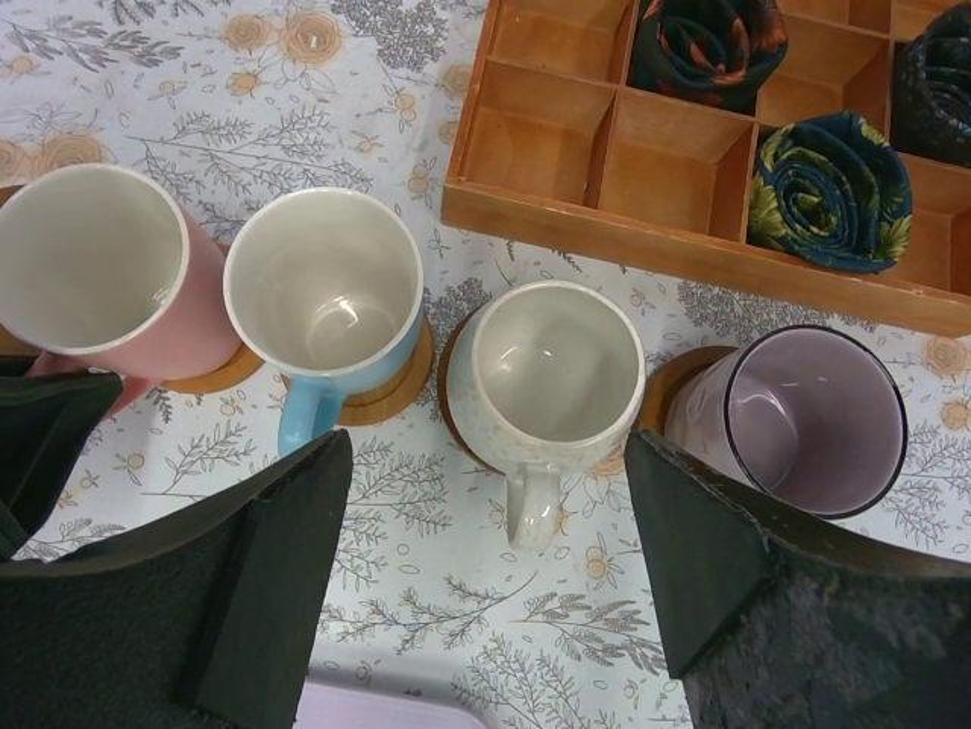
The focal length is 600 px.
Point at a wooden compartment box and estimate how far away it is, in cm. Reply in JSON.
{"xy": [581, 163], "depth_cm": 38.6}
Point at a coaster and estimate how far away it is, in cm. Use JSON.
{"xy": [672, 375], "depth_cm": 35.4}
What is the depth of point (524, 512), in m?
0.256
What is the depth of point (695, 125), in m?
0.363
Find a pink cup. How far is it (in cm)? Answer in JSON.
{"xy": [109, 274], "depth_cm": 29.0}
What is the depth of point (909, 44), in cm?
35.9
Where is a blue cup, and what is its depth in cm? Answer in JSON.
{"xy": [325, 280], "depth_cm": 32.0}
